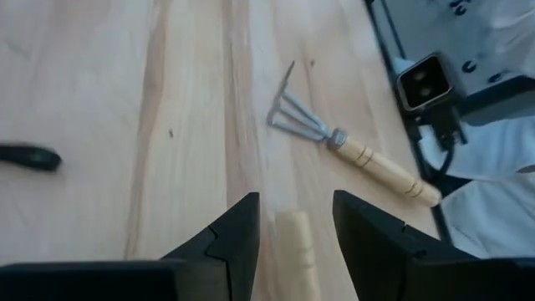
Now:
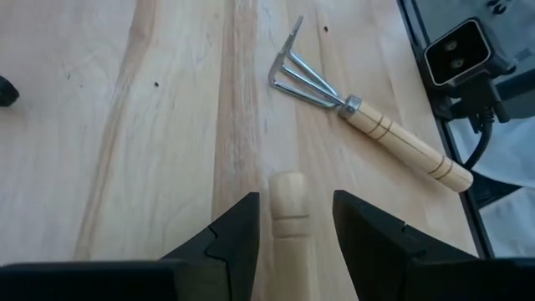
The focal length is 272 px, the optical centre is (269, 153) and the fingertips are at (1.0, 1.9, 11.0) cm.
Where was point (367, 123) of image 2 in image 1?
[352, 153]
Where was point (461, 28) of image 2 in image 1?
[426, 61]
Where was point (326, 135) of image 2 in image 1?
[317, 165]
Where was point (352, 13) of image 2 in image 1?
[334, 44]
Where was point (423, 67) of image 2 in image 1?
[397, 91]
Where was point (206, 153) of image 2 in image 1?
[219, 193]
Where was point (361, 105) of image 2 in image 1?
[347, 139]
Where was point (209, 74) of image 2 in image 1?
[215, 118]
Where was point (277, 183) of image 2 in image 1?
[284, 219]
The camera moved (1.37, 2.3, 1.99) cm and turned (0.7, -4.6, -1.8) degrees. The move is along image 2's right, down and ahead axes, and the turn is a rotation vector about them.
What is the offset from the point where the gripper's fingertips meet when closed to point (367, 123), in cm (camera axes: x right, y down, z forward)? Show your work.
Same point in image 1: (352, 153)
Lens distortion: small
Without the rotation = (352, 153) rotated by (-0.7, 4.6, 1.8) degrees = (376, 159)
Shift in y = 159 - 123 = 36 px
Pixels from centre = 159 - 153 = 6 px
Depth = (focal length * move down - pixels from centre * move ahead) / shift = (272 * 2.3 - 6 * 1.99) / 36 = (625.6 - 11.94) / 36 = 613.66 / 36 = 17.0 cm
Right of the camera = (x - centre x) * depth / focal length = (367 - 269) * 17.0 / 272 = 6.1 cm
Down from the camera = (y - centre y) * depth / focal length = (123 - 153) * 17.0 / 272 = -1.9 cm
Offset = (right, down, depth) - fingertips = (6.1, -1.9, 17.0) - (1.0, 1.9, 11.0) = (5.1, -3.8, 6.0) cm
Would closing now pinch that exact spot? no
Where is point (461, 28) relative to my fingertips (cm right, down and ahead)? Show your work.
Same point in image 1: (426, 61)
Lens distortion: small
Without the rotation = (426, 61) rotated by (-0.7, 4.6, 1.8) degrees = (459, 66)
Shift in y = 66 - 28 = 38 px
Pixels from centre = 66 - 153 = -87 px
Depth = (focal length * move down - pixels from centre * move ahead) / shift = (272 * 2.3 - (-87) * 1.99) / 38 = (625.6 - (-173.13)) / 38 = 798.73 / 38 = 21.0 cm
Right of the camera ≈ 15.1 cm
Down from the camera ≈ -9.8 cm
Offset = (right, down, depth) - fingertips = (15.1, -9.8, 21.0) - (1.0, 1.9, 11.0) = (14.1, -11.7, 10.0) cm
Would closing now pinch that exact spot? no
